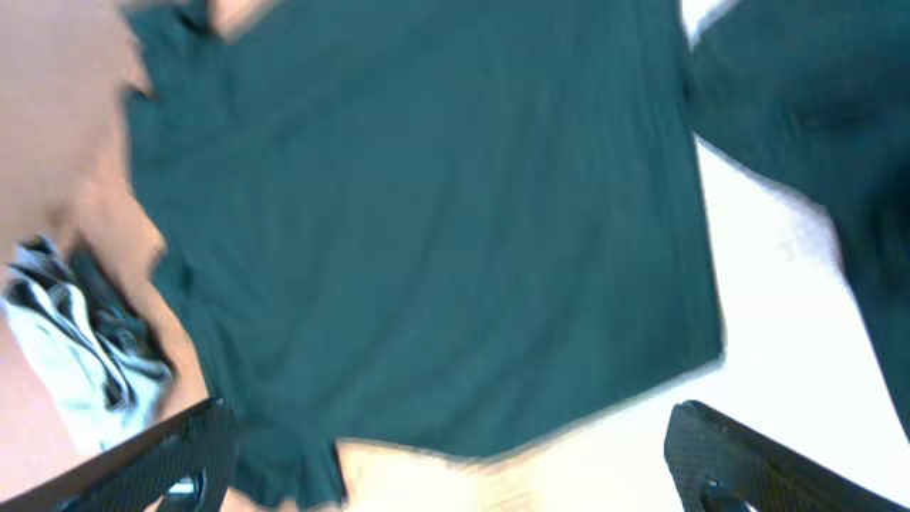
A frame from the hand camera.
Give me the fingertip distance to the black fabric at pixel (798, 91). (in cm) 24.1 centimetres, roughly.
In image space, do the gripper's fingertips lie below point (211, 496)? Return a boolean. False.
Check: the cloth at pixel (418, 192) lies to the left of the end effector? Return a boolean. true
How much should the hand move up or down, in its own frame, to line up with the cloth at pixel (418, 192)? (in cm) It's 3.9 centimetres down.
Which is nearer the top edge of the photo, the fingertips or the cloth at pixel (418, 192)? The cloth at pixel (418, 192) is nearer the top of the photo than the fingertips.
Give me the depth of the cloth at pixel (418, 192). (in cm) 37.4 centimetres, roughly.
